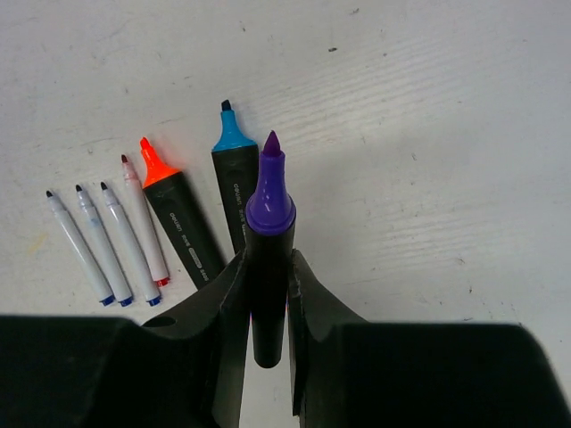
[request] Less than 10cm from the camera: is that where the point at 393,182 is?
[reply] no
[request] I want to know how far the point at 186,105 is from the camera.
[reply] approx. 21.1cm
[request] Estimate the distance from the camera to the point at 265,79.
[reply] approx. 20.0cm
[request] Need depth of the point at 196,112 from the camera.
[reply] approx. 21.0cm
